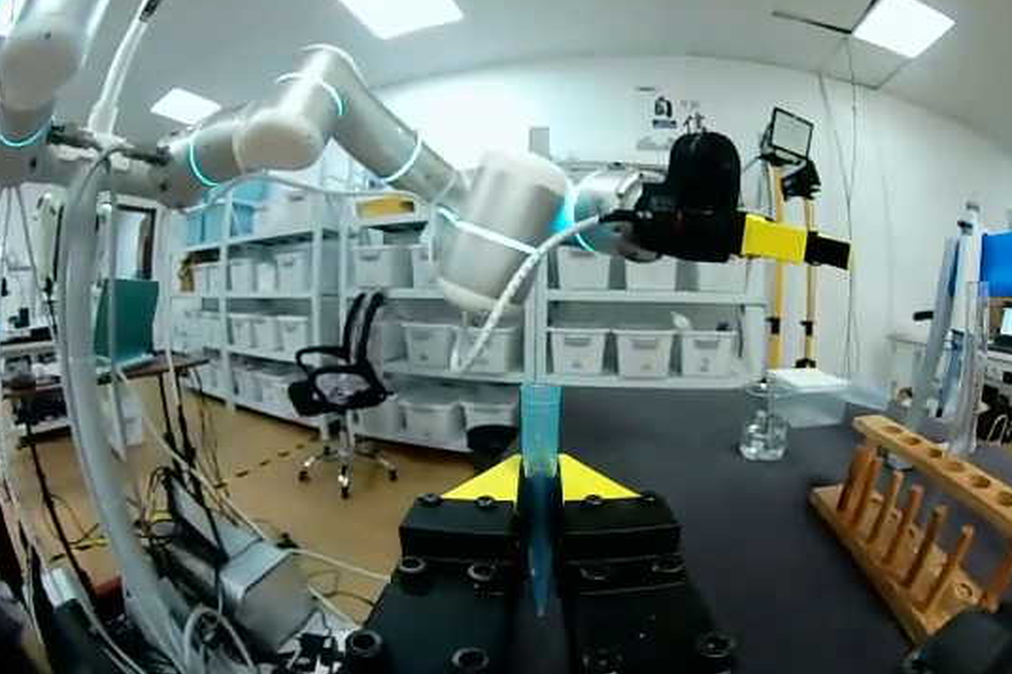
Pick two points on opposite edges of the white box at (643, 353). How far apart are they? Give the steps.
Real span ≈ 25.4 cm
Edge pixels: (618, 353), (671, 353)
Span in the image = 671 - 618 = 53 px
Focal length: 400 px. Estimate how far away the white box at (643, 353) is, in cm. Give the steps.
Distance from the camera = focal length * real span / span in the image = 400 * 25.4 / 53 = 191.7 cm
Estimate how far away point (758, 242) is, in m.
0.211
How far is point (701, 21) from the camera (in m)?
1.816
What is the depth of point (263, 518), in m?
1.234
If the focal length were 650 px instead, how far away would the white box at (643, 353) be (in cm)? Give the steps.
Distance from the camera = focal length * real span / span in the image = 650 * 25.4 / 53 = 311.5 cm
